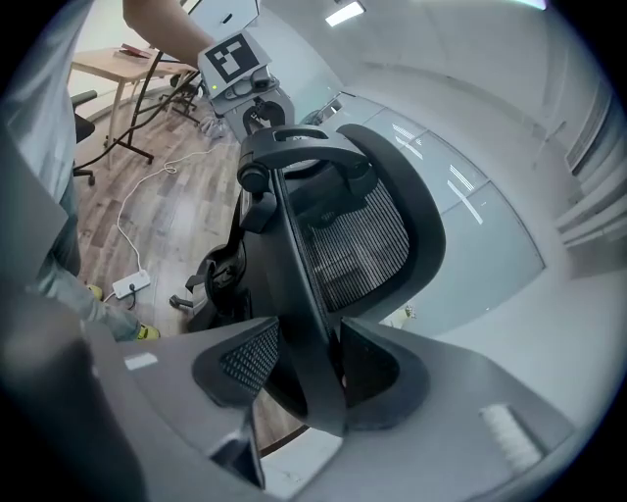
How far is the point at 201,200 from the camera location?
1136 mm

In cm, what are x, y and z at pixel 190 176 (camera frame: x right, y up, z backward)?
(-118.8, 69.8, -113.1)

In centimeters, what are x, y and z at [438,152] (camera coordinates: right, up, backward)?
(155.7, 118.4, -131.2)

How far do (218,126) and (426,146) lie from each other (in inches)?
112.12

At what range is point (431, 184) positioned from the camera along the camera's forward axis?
4.440 ft

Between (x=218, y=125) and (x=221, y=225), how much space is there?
1.688 metres

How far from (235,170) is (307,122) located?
224.8 cm

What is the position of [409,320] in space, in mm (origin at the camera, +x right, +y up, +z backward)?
(991, -728, -1262)

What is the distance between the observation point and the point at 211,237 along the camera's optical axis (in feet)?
3.515

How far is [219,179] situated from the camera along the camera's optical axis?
56.31 inches

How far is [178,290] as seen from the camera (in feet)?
2.370

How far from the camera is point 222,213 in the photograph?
127.5 centimetres

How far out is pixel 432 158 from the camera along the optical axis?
4.468 feet

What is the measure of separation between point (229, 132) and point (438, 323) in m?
3.984

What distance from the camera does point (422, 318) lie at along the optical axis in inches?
46.75

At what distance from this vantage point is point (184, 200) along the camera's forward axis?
3.288 feet
